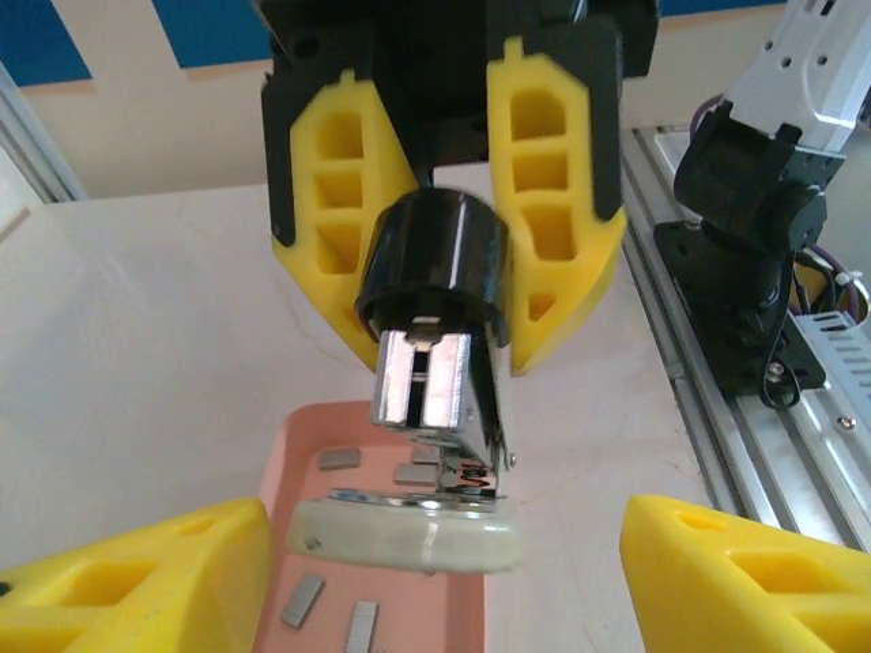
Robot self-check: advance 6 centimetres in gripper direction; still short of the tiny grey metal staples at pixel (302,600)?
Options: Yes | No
Yes
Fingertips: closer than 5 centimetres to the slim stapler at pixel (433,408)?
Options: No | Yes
Yes
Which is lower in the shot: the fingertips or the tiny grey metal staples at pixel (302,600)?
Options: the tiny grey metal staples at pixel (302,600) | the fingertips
the tiny grey metal staples at pixel (302,600)
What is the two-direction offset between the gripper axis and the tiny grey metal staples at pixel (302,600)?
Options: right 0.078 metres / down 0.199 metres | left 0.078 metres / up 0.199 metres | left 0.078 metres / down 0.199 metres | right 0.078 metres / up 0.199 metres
left 0.078 metres / down 0.199 metres
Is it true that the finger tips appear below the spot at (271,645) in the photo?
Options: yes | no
no
